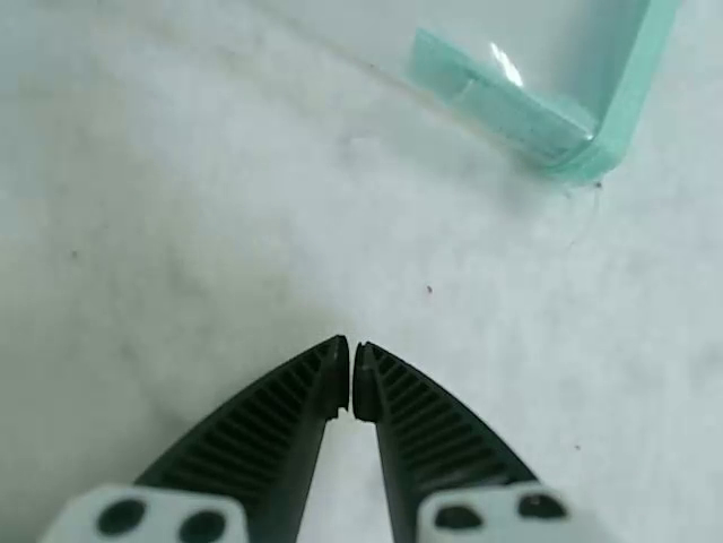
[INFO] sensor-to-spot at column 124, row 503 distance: 7.8 cm.
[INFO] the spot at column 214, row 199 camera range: 16.9 cm.
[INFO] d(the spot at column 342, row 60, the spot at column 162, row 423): 13.6 cm.
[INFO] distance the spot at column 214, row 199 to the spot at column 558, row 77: 13.4 cm.
